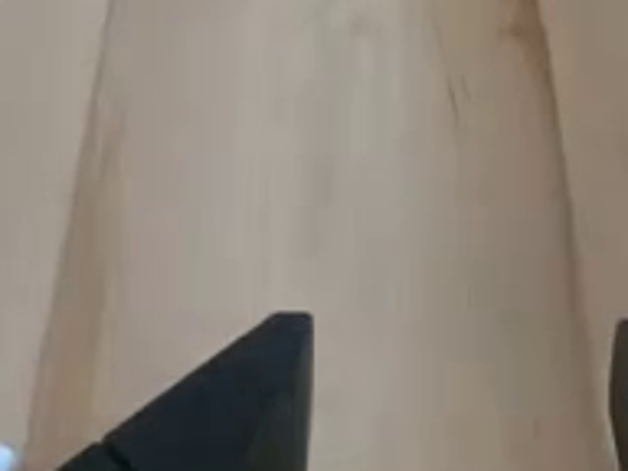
what depth is the surface at (191, 53) at
Use m. Leave out the unit.
0.326

What distance is the surface at (17, 14) from the camera at in m? Leave out the unit.
0.337

What distance separates the surface at (439, 73) from the camera in m? Leave out the unit.
0.321

Measure the straight-line distance from the surface at (439, 73) to the surface at (596, 276). Use m. Leave out the unit.
0.082

Could you estimate how far the surface at (31, 158) is from the camera in m? Leave out the unit.
0.305

how far the surface at (276, 112) from the surface at (73, 96)
Use m. Leave out the unit.
0.060

Looking at this photo, what's the depth of the surface at (73, 96) in m? Leave out the unit.
0.318

